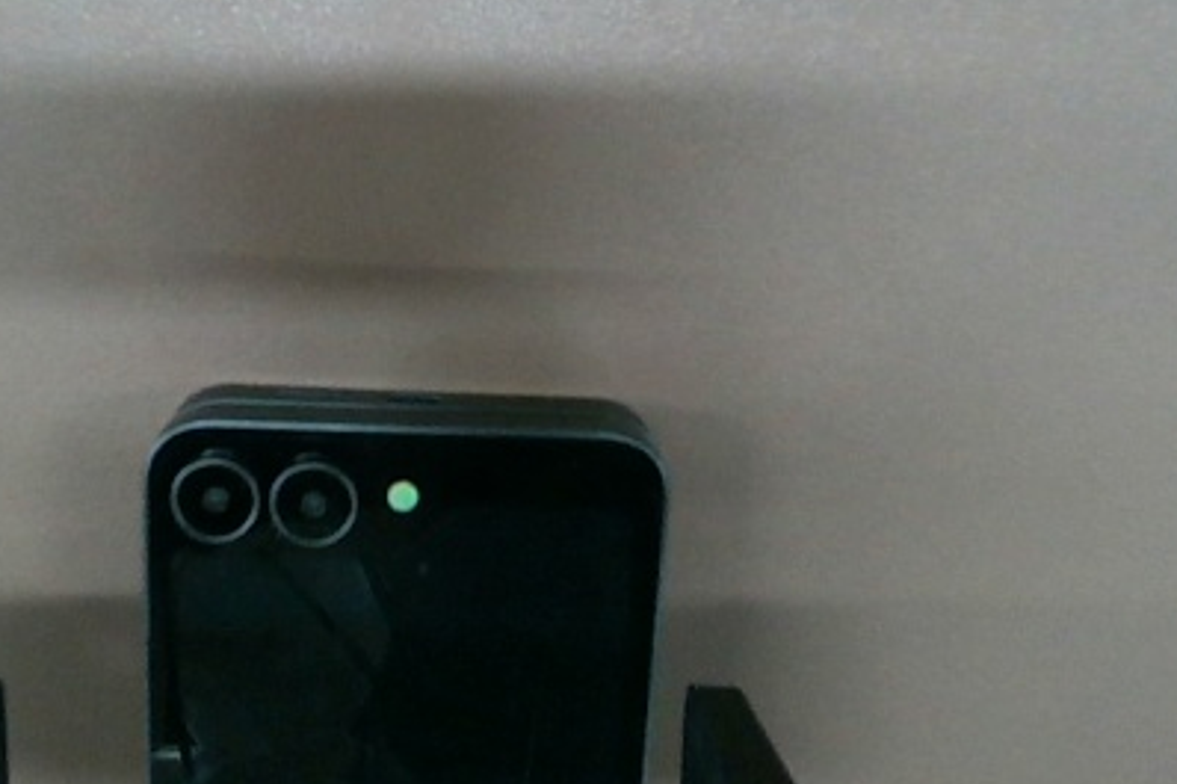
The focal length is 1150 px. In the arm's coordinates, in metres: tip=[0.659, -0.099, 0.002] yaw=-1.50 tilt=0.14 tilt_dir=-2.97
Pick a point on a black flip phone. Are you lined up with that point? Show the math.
Black flip phone: pixel (406, 587)
Going straight down, the gripper lands at: (348, 709)
Error right in the image ≈ 0.010 m
Error up in the image ≈ 0.022 m
Image right, in the arm's axes = (cos(yaw), sin(yaw)) = (cos(-1.50), sin(-1.50)) = (0.071, -0.997)
Image up, in the arm's axes = (-sin(yaw), cos(yaw)) = (0.997, 0.071)
Move = error right * image right + error up * image up = 0.010 * (0.071, -0.997) + 0.022 * (0.997, 0.071) = (0.023, -0.008) m
Target = tip + move = (0.659, -0.099) + (0.023, -0.008) = (0.682, -0.107) m
Length of the move = sqrt(0.023^2 + (-0.008)^2) = 0.024 m
Lined up (within 0.02 m)? 0.024 >= 0.02, so no
